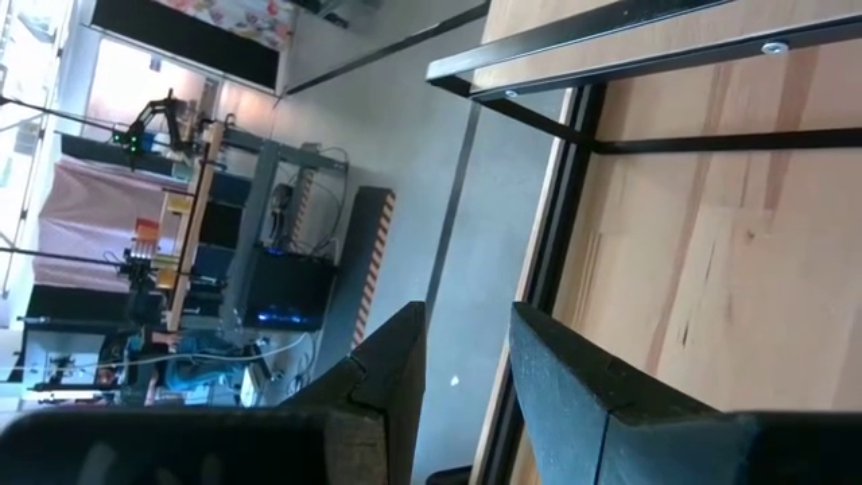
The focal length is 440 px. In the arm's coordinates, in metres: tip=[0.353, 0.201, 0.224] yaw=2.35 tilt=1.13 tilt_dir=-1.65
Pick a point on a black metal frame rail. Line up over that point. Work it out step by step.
Black metal frame rail: at (822, 136)
Spot straight below the gripper: (804, 378)
Offset right in the picture: about 0.046 m
Offset up in the picture: about 0.128 m
Picture right, in the arm's axes = (cos(yaw), sin(yaw)) = (cos(2.35), sin(2.35)) = (-0.703, 0.711)
Picture up, in the arm's axes = (-sin(yaw), cos(yaw)) = (-0.711, -0.703)
Move = offset right * picture right + offset up * picture up = 0.046 * (-0.703, 0.711) + 0.128 * (-0.711, -0.703) = (-0.123, -0.057) m
New position = tip + move = (0.353, 0.201) + (-0.123, -0.057) = (0.230, 0.144) m
Distance to move = sqrt((-0.123)^2 + (-0.057)^2) = 0.136 m
Lined up before the move (within 0.02 m)? 0.136 >= 0.02, so no
